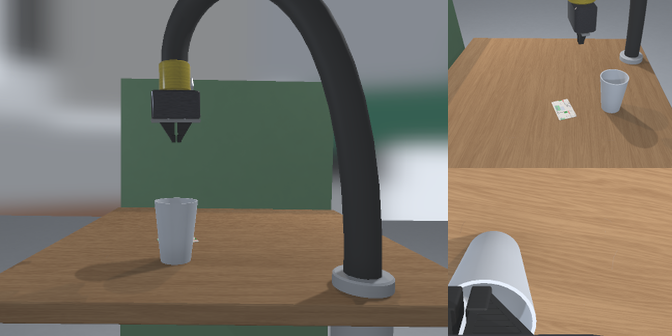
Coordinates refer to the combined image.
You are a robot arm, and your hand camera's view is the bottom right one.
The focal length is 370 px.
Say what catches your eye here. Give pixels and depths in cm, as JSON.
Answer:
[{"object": "cup", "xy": [497, 268], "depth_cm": 29.3}]

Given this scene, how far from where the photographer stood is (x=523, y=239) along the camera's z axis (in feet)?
1.253

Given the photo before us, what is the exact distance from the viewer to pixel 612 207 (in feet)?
1.231

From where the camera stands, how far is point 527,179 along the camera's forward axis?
35.2cm

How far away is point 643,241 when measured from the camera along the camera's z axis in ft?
1.304
